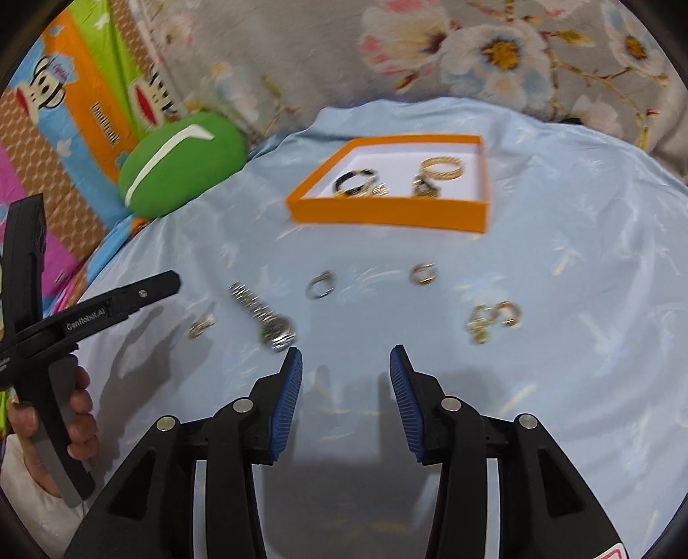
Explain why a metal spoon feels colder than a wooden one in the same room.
Metal conducts heat away from your hand faster than wood does, so it feels colder.
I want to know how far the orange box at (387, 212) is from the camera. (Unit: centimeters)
~23 centimetres.
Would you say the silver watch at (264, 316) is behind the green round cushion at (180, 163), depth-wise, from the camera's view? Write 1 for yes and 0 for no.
0
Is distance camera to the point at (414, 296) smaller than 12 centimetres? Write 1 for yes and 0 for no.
0
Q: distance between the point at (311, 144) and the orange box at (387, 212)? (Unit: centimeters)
~33 centimetres.
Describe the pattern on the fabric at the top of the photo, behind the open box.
It has large flowers on branching stems.
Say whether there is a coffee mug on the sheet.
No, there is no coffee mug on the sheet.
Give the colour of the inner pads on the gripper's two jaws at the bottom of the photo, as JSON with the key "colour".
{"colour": "blue"}
